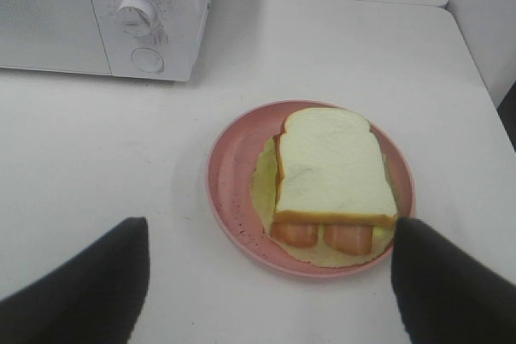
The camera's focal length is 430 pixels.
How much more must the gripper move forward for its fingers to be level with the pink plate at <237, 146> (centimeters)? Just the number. 32.9
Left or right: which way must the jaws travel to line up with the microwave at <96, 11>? left
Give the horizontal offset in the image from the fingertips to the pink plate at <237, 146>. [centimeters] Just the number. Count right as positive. -3.2
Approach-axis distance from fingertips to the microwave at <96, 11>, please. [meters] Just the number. 0.369
